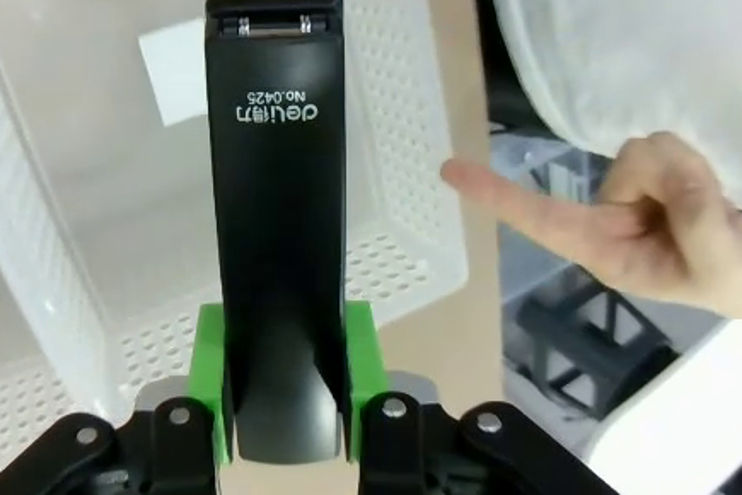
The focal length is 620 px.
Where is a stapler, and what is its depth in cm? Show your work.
Pixel: (277, 241)
Edge pixels: (218, 228), (345, 225)
Size in the image = √((345 - 218)² + (228 - 225)²) = 127 px
True size ≈ 2.8 cm
Distance = focal length · true size / size in the image = 620 · 2.8 / 127 = 13.7 cm
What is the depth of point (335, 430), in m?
0.148
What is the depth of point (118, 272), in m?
0.341
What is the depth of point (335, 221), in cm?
13.2
